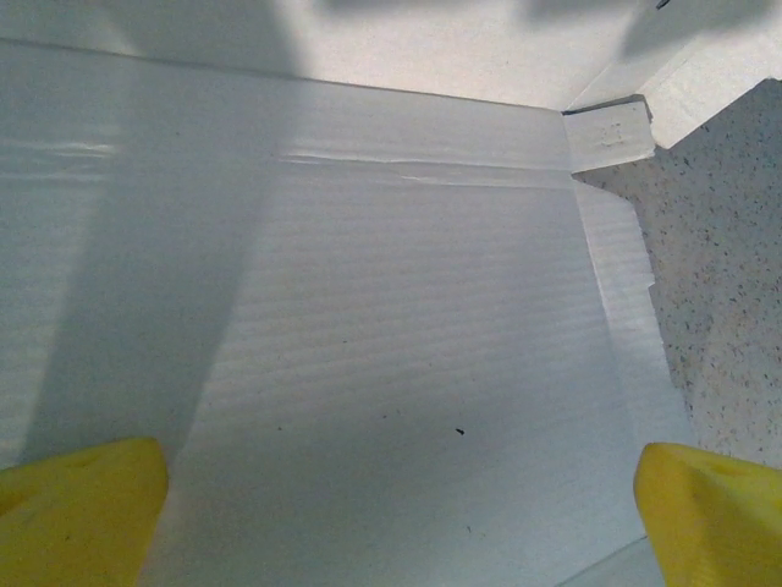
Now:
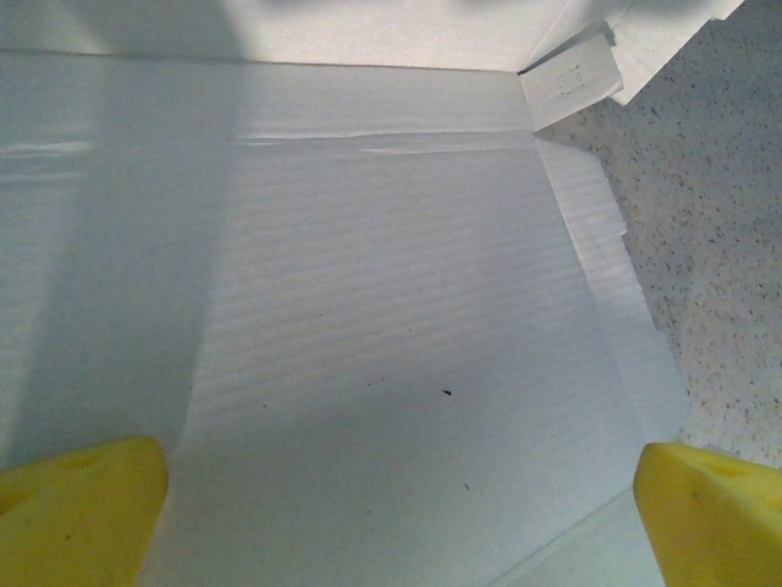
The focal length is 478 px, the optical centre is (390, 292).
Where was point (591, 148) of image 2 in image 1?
[623, 196]
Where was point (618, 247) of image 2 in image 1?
[643, 299]
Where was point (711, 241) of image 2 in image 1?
[732, 300]
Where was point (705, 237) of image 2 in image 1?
[727, 296]
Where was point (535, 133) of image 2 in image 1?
[573, 175]
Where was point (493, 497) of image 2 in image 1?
[494, 543]
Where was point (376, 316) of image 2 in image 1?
[398, 347]
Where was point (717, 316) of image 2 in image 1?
[733, 376]
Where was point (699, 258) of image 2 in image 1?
[720, 316]
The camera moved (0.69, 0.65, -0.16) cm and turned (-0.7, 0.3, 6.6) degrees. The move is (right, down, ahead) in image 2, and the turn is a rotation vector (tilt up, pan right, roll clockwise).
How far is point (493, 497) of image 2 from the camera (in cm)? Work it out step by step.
In image 1: (494, 543)
Lens distortion: small
Without the rotation = (494, 543) rotated by (0.7, -0.3, -6.6) degrees = (518, 522)
Disparity in x = 518 - 493 = 25 px
Pixels from centre = 518 - 390 = 128 px
Depth = (focal length · move right - pixels from centre · move ahead) / disparity = (478 · 0.69 - 128 · (-0.16)) / 25 = (329.82 - (-20.48)) / 25 = 350.3 / 25 = 14.0 cm
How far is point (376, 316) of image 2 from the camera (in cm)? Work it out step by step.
In image 1: (398, 347)
Lens distortion: small
Without the rotation = (398, 347) rotated by (0.7, -0.3, -6.6) degrees = (401, 340)
Disparity in x = 401 - 376 = 25 px
Pixels from centre = 401 - 390 = 11 px
Depth = (focal length · move right - pixels from centre · move ahead) / disparity = (478 · 0.69 - 11 · (-0.16)) / 25 = (329.82 - (-1.76)) / 25 = 331.58 / 25 = 13.3 cm
